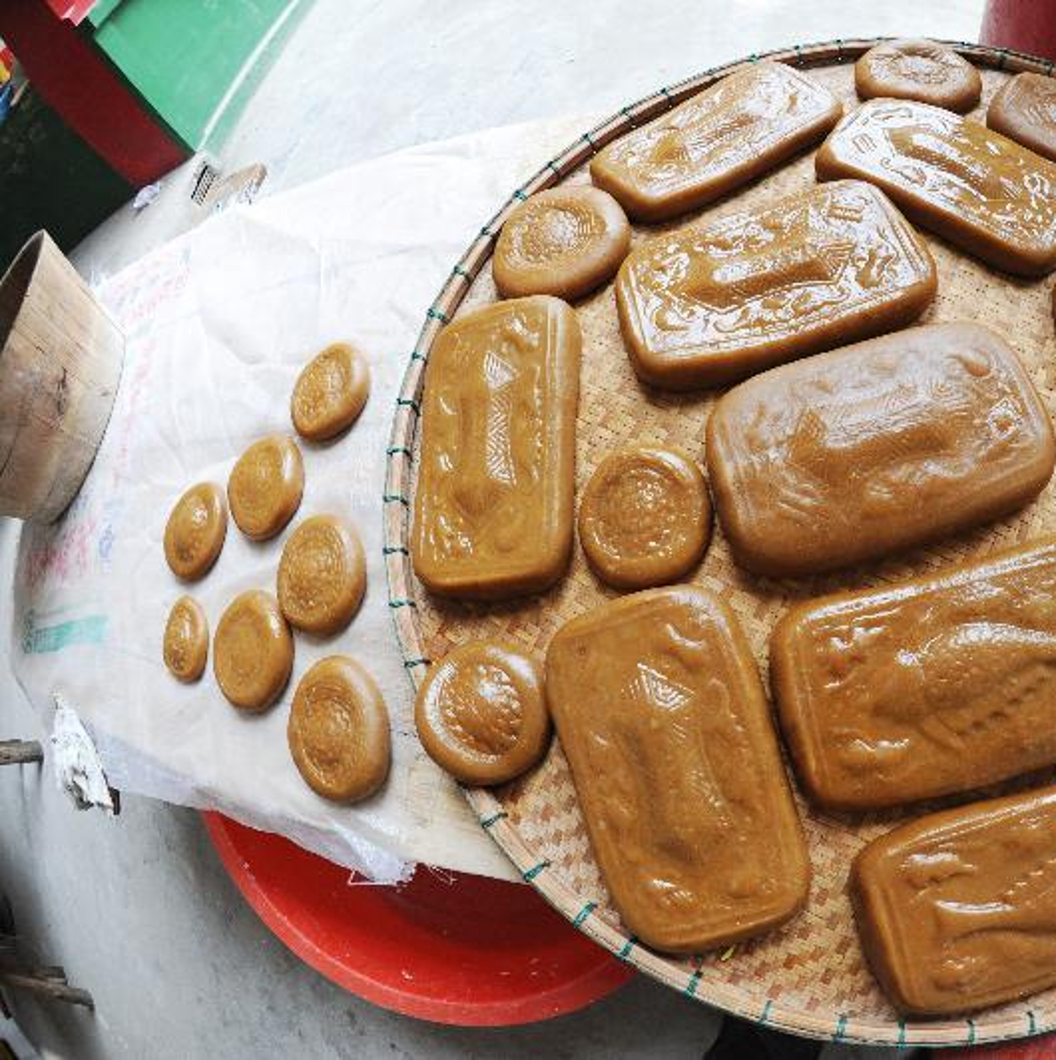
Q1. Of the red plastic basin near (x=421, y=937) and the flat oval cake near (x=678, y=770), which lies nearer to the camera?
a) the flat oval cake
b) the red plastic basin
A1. a)

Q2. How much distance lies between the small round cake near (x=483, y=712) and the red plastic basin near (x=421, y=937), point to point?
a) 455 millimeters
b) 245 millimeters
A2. a)

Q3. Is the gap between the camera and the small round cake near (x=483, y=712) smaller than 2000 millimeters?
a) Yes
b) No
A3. a)

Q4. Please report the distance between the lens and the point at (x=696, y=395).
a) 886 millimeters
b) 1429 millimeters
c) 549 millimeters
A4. a)

